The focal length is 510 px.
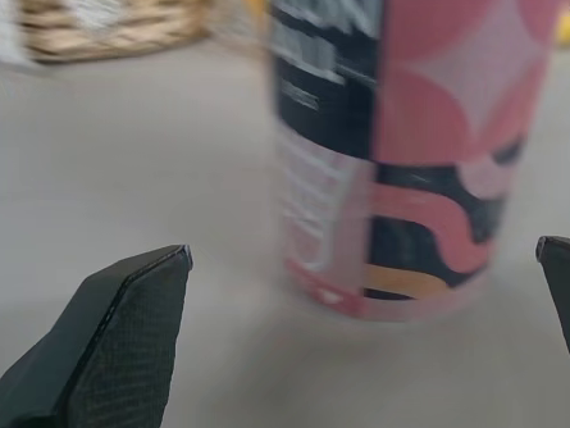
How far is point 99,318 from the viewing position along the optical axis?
69 mm

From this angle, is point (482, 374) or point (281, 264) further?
point (281, 264)

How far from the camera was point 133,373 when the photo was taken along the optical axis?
0.072 meters

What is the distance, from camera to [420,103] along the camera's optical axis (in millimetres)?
93

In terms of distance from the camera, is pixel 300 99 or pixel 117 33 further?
pixel 117 33

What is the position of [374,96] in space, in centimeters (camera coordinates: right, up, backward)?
(1.7, 2.2, -9.6)

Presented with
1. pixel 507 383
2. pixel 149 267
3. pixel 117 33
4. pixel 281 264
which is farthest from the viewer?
pixel 117 33

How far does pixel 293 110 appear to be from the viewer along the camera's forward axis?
112mm

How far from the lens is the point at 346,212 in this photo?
11.4 centimetres

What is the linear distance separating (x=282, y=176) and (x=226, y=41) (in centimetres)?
18.8

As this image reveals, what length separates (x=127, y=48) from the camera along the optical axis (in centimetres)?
26.2

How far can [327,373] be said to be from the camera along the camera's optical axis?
112 mm

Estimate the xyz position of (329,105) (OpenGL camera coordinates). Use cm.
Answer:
(0.9, 2.2, -10.3)

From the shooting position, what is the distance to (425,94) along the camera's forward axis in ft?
0.301

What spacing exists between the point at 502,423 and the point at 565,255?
1.54 inches

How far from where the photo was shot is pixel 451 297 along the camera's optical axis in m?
0.123

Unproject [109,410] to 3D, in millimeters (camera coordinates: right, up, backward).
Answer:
(-23, -26, -66)

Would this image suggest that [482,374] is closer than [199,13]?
Yes

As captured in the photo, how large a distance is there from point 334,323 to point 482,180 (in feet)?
0.162

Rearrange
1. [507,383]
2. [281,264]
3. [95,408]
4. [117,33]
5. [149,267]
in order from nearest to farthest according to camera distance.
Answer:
1. [95,408]
2. [149,267]
3. [507,383]
4. [281,264]
5. [117,33]

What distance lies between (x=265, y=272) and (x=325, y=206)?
0.032m

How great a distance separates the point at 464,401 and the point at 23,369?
85 mm

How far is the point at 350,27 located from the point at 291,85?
0.071ft
